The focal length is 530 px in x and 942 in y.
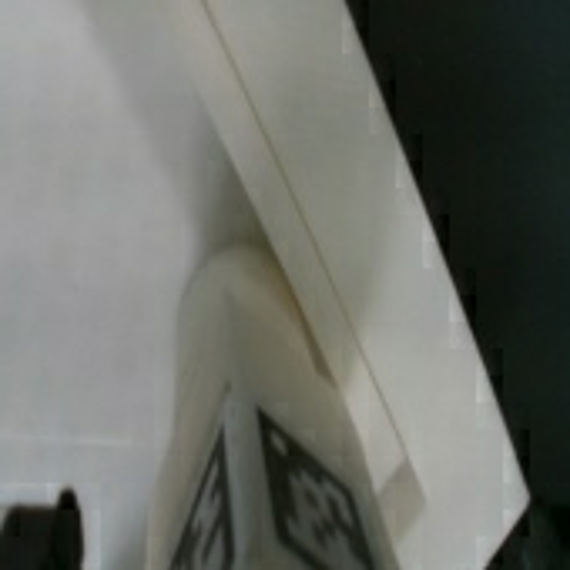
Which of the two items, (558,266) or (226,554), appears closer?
(226,554)

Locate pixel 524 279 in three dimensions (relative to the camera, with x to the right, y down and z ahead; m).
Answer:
(0.068, -0.001, 0.154)

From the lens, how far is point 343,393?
0.119 m

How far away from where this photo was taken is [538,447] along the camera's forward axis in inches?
6.58

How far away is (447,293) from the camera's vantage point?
4.64 inches

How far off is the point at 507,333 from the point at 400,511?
0.051 meters

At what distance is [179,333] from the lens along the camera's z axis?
13.2 centimetres

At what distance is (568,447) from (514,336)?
0.103 feet

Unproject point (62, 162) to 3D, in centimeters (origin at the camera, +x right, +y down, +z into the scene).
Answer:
(-5.3, -1.6, 12.3)

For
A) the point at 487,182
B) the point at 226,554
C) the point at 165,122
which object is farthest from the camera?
the point at 487,182

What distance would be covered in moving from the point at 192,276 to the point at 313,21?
5.2cm

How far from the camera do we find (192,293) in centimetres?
13.0

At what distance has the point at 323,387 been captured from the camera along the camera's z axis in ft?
0.369

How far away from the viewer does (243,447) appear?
0.259ft

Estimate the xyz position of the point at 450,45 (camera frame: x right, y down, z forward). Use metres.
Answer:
(0.042, -0.034, 0.136)

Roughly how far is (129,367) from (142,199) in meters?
0.026

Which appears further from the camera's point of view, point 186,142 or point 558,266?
point 558,266

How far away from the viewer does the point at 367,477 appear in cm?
10.1

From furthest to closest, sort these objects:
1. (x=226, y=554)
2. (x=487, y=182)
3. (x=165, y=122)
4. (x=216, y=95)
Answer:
(x=487, y=182), (x=165, y=122), (x=216, y=95), (x=226, y=554)

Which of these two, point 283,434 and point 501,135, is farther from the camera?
point 501,135

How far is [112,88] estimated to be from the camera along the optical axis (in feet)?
0.400

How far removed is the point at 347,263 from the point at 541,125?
69 mm

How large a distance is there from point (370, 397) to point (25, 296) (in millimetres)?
84
